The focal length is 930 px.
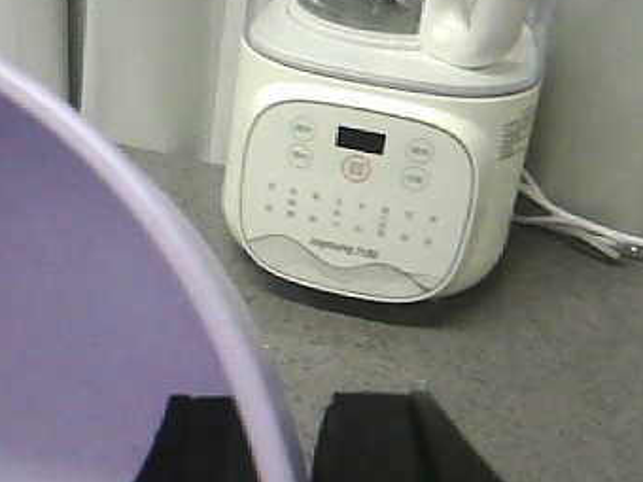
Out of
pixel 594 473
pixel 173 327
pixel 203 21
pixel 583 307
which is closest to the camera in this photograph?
pixel 173 327

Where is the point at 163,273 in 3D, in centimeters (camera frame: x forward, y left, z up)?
(12.9, 2.2, -0.4)

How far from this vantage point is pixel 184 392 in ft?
0.46

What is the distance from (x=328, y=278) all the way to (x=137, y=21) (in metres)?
0.30

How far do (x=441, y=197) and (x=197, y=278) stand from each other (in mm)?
482

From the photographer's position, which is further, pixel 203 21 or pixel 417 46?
pixel 203 21

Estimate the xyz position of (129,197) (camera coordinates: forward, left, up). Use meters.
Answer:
(0.099, 0.020, 0.005)

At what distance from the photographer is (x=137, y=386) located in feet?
0.48

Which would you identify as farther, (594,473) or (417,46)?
(417,46)

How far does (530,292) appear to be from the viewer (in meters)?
0.68

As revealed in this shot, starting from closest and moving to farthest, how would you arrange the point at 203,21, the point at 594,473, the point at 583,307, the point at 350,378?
the point at 594,473, the point at 350,378, the point at 583,307, the point at 203,21

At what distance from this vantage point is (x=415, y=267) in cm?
59.3

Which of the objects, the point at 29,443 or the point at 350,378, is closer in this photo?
the point at 29,443

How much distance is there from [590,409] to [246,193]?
0.816ft

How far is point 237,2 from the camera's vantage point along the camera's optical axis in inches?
29.20

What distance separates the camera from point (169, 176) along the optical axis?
777mm

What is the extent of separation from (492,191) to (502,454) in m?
0.16

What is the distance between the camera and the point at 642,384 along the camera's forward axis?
600 millimetres

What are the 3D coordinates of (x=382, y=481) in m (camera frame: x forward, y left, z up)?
(0.097, -0.006, -0.024)

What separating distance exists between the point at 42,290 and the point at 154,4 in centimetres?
65.4

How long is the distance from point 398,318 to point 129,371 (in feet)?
1.62

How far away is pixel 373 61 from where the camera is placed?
0.56m

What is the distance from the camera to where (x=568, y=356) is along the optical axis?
61.6cm
